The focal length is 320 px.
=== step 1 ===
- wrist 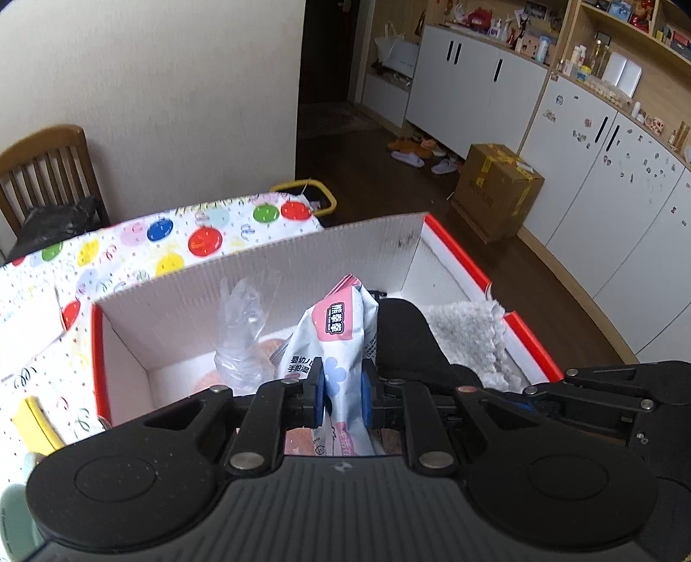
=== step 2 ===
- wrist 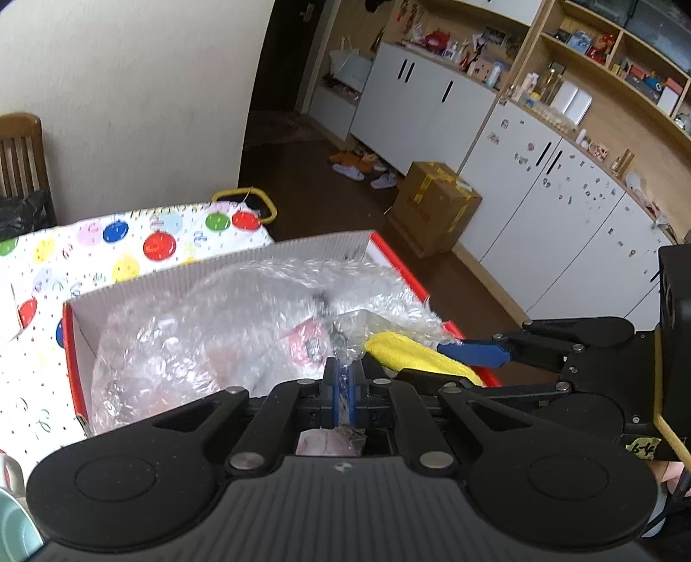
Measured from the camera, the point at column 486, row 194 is 5.3 feet away.
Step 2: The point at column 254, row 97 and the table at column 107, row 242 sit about 8.8 feet from each other.
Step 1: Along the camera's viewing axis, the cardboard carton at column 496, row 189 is 4.8 feet out.
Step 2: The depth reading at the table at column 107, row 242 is 1.1 feet.
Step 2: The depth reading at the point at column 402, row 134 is 6.4 feet.
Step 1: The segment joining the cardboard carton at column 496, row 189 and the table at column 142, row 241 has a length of 5.1 feet.
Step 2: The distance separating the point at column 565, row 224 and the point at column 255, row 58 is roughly 5.1 feet.
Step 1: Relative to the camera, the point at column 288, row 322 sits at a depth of 1.0 feet.
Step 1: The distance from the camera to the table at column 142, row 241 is 1.2 feet.
